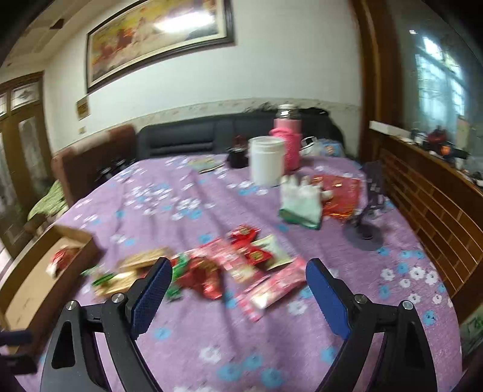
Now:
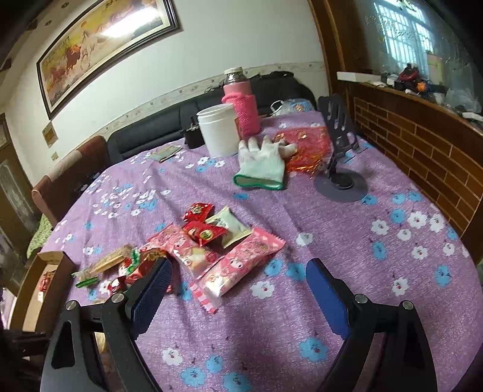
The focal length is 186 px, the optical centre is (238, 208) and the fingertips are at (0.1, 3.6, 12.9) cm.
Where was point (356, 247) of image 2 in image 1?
[368, 286]
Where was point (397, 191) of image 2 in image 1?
[406, 248]
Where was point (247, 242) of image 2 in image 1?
[290, 268]
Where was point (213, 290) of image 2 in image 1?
[258, 302]
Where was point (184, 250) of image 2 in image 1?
[235, 265]
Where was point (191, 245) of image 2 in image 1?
[242, 262]
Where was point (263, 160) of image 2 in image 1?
[304, 200]
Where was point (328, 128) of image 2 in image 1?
[365, 187]
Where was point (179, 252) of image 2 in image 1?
[230, 266]
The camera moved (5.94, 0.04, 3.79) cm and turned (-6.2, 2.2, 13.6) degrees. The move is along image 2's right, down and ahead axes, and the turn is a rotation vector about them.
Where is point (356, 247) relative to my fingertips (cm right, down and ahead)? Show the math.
Same point in image 1: (368, 286)
Lens distortion: too large to triangulate
Depth by eye ≈ 15.9 cm
Right of the camera ≈ 12.0 cm
Down from the camera ≈ 4.0 cm
Offset = (right, down, depth) − fingertips = (12.0, 4.0, 15.9) − (0.1, 3.6, 12.9) = (11.9, 0.4, 3.0) cm
Between the fingers? no
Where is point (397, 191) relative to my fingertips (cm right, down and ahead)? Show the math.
Same point in image 1: (406, 248)
Lens distortion: too large to triangulate
Depth by eye ≈ 18.5 cm
Right of the camera ≈ 21.9 cm
Down from the camera ≈ -2.3 cm
Offset = (right, down, depth) − fingertips = (21.9, -2.3, 18.5) − (0.1, 3.6, 12.9) = (21.8, -5.9, 5.6) cm
Between the fingers? no
